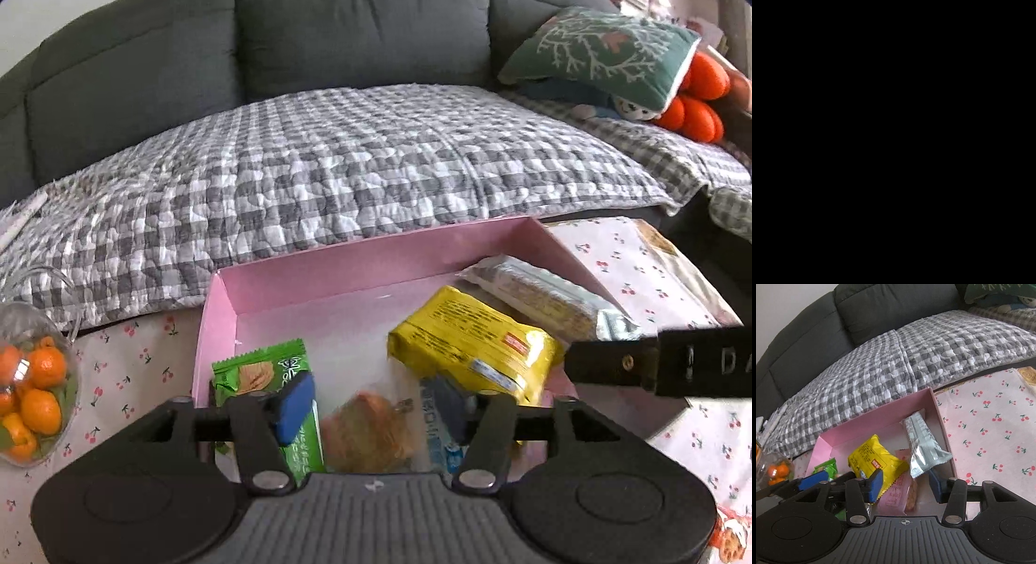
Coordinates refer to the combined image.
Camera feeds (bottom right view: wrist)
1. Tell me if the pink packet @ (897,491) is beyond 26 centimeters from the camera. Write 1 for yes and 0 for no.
0
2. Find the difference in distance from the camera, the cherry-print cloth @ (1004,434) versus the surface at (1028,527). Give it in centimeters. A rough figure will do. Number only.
14
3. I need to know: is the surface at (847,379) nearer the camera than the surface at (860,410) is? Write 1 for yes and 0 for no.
0
